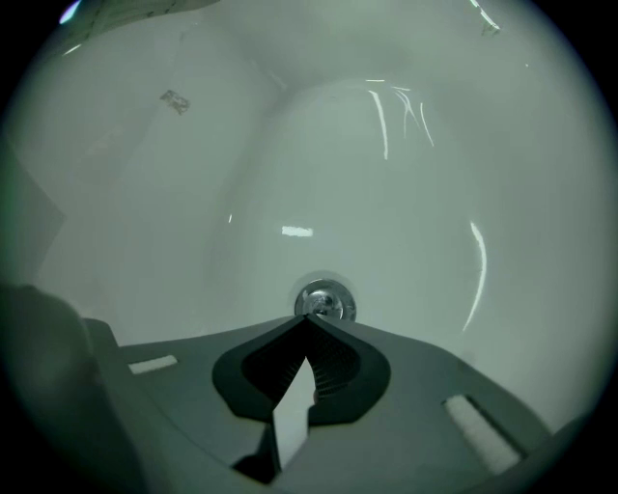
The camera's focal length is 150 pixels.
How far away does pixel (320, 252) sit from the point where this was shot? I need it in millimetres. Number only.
184
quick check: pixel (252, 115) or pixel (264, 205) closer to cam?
pixel (264, 205)
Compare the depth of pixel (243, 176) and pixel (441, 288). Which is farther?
pixel (243, 176)
